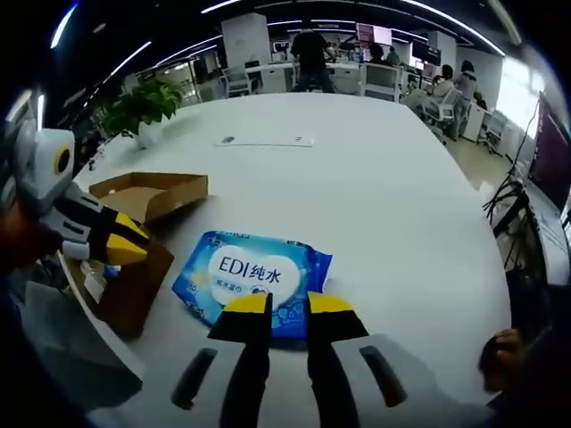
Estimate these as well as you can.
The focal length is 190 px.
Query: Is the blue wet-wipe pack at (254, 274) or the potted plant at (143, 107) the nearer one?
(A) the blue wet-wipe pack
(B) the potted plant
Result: A
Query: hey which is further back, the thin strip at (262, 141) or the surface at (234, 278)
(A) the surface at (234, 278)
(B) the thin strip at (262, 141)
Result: B
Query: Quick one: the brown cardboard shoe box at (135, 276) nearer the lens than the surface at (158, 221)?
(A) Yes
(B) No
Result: A
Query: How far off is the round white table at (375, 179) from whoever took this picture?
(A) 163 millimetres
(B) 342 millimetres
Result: B
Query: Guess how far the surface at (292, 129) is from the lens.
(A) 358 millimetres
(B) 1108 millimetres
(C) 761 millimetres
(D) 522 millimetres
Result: D
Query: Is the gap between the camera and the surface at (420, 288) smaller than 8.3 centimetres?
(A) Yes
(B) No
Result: B
